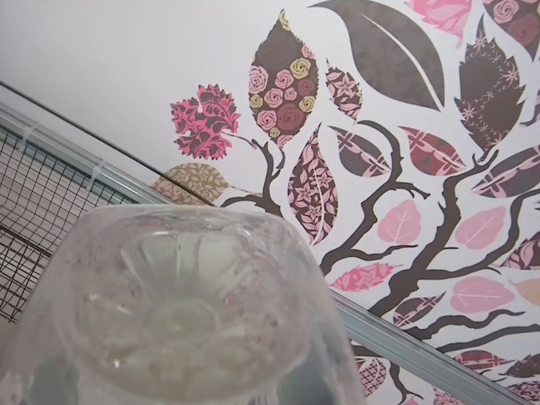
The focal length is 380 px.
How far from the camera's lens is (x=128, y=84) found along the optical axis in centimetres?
39.9

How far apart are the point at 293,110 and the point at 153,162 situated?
0.572 feet

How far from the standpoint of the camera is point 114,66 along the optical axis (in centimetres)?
38.8

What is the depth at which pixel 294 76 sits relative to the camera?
41.5cm

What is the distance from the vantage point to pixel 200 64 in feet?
1.308

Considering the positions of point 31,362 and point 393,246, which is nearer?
point 31,362

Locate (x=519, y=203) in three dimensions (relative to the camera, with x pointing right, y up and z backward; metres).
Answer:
(0.260, 0.003, -0.502)

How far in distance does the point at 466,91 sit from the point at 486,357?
0.349 meters

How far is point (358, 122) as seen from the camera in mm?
445

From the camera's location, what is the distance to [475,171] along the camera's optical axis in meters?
0.482

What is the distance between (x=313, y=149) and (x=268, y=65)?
0.105 metres

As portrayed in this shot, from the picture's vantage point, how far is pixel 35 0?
1.136 ft

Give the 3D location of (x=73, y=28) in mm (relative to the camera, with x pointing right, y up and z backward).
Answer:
(-214, 180, -364)

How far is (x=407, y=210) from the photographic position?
499 mm

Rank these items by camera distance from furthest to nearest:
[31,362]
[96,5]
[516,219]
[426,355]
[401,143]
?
1. [426,355]
2. [516,219]
3. [401,143]
4. [96,5]
5. [31,362]

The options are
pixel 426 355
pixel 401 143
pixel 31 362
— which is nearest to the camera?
pixel 31 362

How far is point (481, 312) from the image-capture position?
57.3cm

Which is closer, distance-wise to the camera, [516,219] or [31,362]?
[31,362]

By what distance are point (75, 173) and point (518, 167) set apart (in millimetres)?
486

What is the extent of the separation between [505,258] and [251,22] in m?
0.394

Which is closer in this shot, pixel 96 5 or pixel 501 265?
pixel 96 5

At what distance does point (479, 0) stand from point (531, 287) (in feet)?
1.075

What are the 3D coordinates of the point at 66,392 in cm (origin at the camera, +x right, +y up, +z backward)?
(-3.9, -3.4, -6.8)
